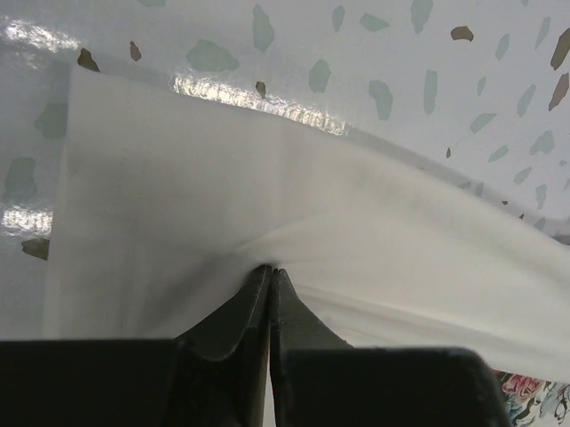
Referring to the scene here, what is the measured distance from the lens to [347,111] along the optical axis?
143mm

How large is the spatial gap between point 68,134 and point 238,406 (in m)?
0.097

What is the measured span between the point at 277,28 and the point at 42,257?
11.2 centimetres

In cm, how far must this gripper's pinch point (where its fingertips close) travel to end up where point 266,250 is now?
1.2

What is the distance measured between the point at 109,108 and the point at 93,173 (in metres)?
0.022

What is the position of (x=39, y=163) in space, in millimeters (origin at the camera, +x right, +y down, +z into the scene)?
(-77, -16, 105)

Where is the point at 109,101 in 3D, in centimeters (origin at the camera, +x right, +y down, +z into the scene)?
(-5.7, -3.6, 10.9)

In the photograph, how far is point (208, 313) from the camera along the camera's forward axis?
15.2 cm

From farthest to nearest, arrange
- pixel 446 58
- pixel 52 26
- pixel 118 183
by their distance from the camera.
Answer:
pixel 446 58 > pixel 118 183 > pixel 52 26

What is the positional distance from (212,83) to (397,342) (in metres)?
0.173

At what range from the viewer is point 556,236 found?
247mm

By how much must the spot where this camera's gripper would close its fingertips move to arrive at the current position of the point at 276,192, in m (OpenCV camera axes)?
(0.002, -0.035, 0.002)

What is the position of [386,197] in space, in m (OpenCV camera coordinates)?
(0.048, -0.010, 0.173)

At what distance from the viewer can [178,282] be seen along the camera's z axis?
14.4 cm

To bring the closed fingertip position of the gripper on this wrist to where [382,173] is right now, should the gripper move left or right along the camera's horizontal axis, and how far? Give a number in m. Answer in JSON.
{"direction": "right", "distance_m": 0.052}

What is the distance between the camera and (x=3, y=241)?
4.25 inches

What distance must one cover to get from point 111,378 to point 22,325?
119mm

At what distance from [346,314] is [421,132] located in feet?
0.326

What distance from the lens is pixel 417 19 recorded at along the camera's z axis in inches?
5.58

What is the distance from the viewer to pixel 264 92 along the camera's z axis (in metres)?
0.126

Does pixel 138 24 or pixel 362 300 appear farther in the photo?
pixel 362 300

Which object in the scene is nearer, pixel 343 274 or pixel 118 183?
pixel 118 183

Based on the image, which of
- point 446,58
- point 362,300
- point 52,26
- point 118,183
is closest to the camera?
point 52,26

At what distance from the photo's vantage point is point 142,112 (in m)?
0.116

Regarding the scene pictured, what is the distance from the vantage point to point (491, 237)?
0.203 metres

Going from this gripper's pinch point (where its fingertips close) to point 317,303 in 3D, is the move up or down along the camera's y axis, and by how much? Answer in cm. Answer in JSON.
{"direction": "down", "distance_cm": 1.9}
